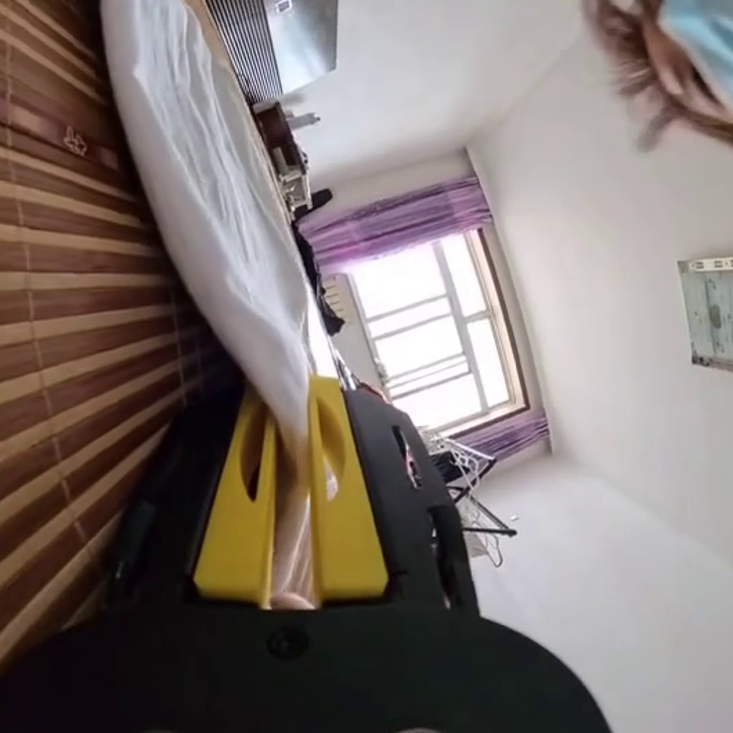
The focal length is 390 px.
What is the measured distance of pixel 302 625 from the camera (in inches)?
1.92

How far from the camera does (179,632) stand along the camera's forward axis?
0.144 feet

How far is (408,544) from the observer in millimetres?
70

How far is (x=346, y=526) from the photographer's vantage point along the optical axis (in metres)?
0.07

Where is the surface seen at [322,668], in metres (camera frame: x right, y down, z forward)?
(-0.004, 0.041, 0.044)

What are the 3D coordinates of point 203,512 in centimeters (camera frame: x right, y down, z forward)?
(-3.1, 2.9, 6.9)

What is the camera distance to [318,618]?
5.0 centimetres

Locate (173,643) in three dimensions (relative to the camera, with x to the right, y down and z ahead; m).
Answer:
(-0.025, 0.040, 0.042)

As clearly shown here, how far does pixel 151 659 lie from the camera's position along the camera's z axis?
1.55 inches

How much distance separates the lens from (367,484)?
3.19 inches

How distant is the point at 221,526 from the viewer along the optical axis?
6.8 centimetres

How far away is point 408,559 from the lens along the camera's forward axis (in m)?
0.07
